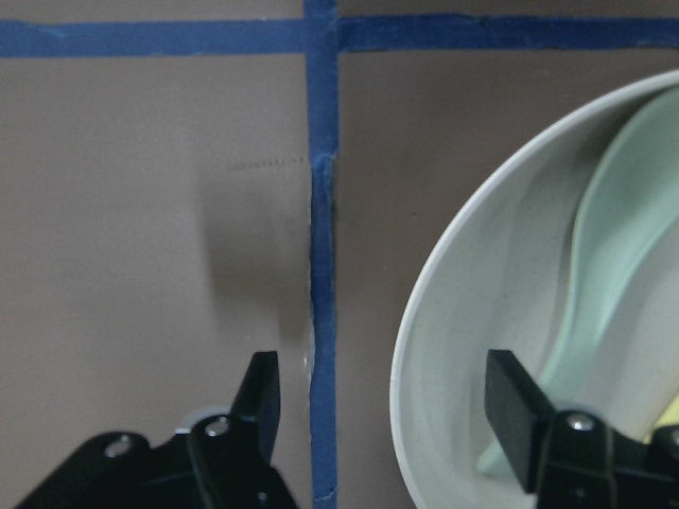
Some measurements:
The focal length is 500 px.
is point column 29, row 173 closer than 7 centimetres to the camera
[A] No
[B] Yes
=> [A]
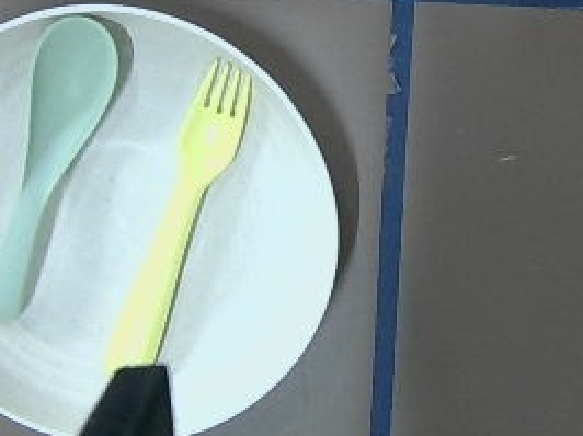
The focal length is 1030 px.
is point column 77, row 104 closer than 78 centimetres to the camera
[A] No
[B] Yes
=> [B]
